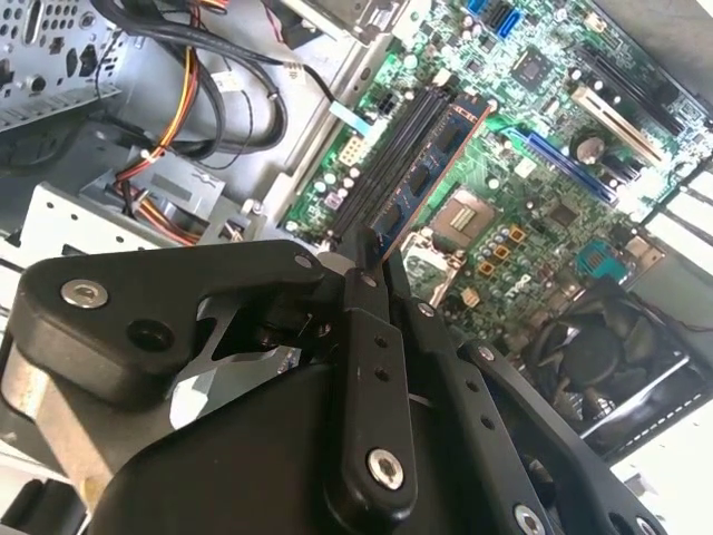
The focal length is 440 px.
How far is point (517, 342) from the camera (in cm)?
38.8
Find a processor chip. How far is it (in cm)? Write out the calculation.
Location: (533, 67)
Endpoints: (520, 59), (545, 79)
Apparent span = √((545 − 520)² + (79 − 59)²) = 32 px
Actual span ≈ 2.2 cm
Distance from the camera = focal length × actual span / apparent span = 440 × 2.2 / 32 = 30.3 cm
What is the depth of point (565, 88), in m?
0.30
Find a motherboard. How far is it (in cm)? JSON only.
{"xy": [510, 153], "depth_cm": 32.7}
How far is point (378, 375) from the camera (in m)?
0.08
